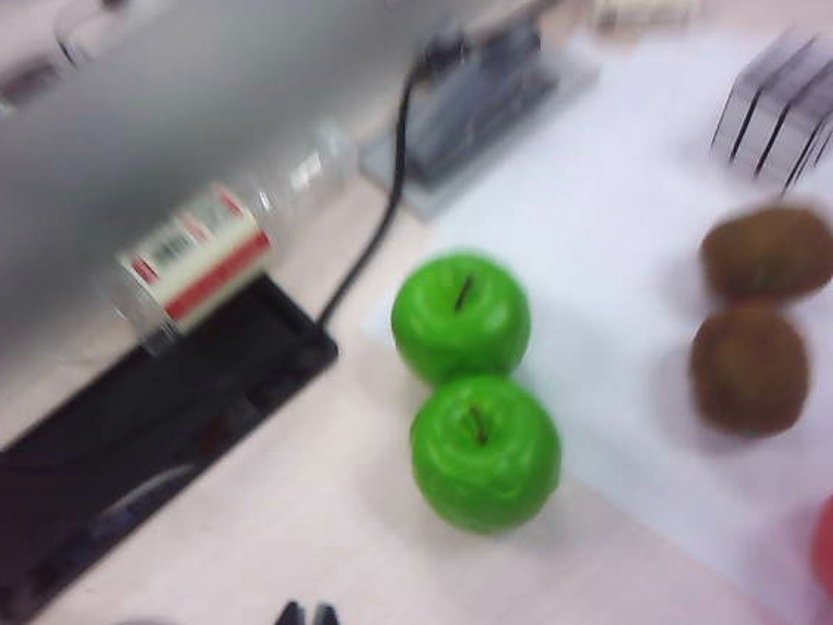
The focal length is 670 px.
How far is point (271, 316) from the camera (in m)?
0.46
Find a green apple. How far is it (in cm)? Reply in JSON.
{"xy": [486, 445], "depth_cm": 32.7}
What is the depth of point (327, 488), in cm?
40.3
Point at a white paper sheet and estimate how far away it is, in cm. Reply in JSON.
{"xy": [598, 212], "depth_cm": 46.2}
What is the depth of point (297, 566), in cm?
38.5
